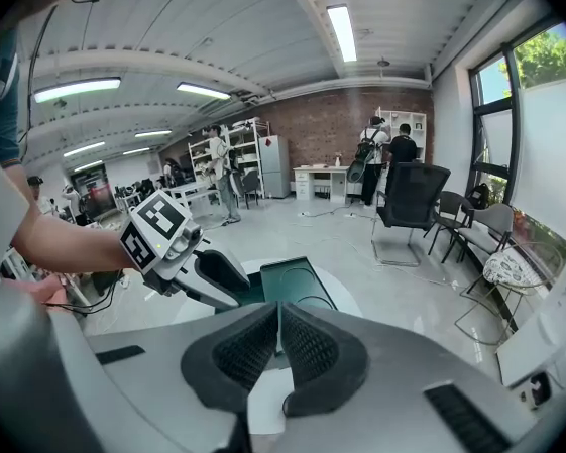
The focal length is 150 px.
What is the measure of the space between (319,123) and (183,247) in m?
4.553

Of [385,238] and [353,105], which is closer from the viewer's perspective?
[385,238]

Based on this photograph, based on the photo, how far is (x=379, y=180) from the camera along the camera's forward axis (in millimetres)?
2889

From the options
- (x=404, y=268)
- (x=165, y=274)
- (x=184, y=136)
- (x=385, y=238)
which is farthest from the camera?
(x=184, y=136)

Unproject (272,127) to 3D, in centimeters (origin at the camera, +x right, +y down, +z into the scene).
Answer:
(-29.0, -300.7, 415.6)

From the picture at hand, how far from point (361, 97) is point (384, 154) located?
170.4cm

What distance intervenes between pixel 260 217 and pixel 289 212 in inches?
24.42

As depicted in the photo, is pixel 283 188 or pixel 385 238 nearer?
pixel 385 238

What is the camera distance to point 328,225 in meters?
2.540

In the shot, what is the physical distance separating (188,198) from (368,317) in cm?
319.8

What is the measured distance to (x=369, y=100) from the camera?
281.3 centimetres

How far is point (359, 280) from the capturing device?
54.97 inches

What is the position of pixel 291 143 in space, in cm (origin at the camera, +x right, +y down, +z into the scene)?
(24.9, -243.5, 416.9)

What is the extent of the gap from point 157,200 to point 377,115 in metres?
4.253

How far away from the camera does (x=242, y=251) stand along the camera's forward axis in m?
2.090

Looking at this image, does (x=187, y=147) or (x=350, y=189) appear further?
(x=187, y=147)

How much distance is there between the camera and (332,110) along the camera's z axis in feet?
10.853

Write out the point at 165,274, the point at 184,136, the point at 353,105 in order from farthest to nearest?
the point at 184,136
the point at 353,105
the point at 165,274

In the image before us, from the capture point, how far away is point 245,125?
3689 millimetres

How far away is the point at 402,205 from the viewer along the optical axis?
4.167 ft

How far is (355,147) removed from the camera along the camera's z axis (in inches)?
137.38

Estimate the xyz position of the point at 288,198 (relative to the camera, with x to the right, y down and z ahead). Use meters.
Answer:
(0.147, -0.812, 4.339)

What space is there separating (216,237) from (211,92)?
313.0cm
